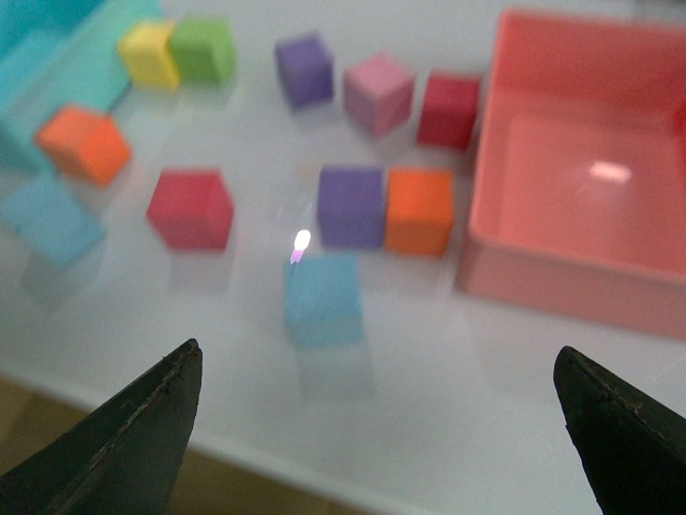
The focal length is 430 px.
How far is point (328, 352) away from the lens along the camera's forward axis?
1.240ft

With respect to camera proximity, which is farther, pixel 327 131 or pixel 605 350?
pixel 327 131

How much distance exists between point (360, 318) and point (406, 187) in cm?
13.5

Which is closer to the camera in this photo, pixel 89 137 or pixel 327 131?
pixel 89 137

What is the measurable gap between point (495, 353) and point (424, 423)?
8.9 cm

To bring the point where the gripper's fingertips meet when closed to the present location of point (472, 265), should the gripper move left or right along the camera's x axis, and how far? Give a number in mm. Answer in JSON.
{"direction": "right", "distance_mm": 98}

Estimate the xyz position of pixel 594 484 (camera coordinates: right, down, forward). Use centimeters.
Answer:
(5.2, 4.6, 8.7)

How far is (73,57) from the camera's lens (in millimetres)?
482

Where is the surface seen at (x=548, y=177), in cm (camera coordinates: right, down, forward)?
(22.8, -9.5, 47.3)

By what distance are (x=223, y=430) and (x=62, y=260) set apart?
243 mm

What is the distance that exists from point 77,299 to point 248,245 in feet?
0.56

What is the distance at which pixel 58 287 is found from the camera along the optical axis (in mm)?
419

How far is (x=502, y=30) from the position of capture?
0.47 m

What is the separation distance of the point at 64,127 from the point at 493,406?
19.93 inches

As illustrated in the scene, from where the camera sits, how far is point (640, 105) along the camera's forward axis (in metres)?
0.52

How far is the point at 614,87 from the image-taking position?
0.51 meters

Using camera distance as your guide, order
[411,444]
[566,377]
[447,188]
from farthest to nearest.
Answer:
1. [447,188]
2. [411,444]
3. [566,377]

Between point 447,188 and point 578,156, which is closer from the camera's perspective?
point 447,188

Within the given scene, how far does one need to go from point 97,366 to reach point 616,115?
2.091 ft

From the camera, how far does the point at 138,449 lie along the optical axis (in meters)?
0.07

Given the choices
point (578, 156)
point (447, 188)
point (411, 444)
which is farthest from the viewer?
point (578, 156)

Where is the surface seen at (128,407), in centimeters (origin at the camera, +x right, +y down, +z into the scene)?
(-3.8, 2.5, 7.5)

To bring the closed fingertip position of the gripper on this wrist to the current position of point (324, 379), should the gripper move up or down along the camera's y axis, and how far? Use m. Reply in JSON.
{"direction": "down", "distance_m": 0.077}

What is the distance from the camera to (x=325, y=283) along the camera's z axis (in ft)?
1.13

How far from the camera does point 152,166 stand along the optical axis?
1.640 ft

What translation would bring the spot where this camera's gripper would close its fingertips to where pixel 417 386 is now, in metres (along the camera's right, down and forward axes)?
(0.055, 0.082, 0.259)

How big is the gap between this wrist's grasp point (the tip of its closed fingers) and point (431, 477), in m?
0.27
